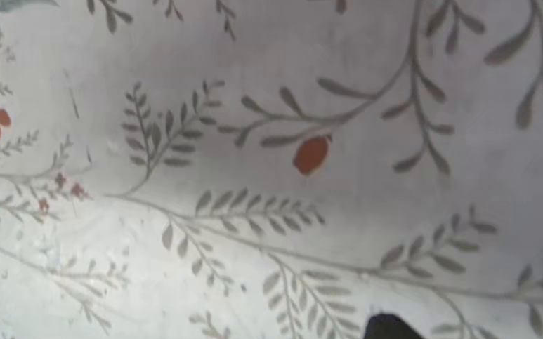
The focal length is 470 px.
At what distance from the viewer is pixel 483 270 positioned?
14.8 centimetres

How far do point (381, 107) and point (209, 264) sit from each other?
0.065 metres

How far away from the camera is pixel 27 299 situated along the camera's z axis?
0.157 meters

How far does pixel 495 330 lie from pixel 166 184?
3.64 inches

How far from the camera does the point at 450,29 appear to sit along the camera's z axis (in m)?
0.133

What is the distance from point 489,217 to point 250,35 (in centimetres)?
7.5

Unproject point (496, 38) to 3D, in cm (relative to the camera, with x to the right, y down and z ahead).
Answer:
(5.4, -3.2, 13.4)

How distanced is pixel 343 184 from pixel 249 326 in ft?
0.161

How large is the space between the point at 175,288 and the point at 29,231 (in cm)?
5.2

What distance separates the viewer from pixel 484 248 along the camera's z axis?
0.146 metres

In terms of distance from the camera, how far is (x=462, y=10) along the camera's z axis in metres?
0.132

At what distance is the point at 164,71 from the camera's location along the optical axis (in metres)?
0.137

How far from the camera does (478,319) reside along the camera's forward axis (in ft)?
0.494

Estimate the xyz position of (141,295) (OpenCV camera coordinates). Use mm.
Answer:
(-42, 37, 154)

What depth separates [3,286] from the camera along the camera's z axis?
156 mm

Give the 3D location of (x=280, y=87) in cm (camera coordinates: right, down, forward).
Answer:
(0.2, -2.2, 13.8)

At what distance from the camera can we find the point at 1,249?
15.3 centimetres

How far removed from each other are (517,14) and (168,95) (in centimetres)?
9.1
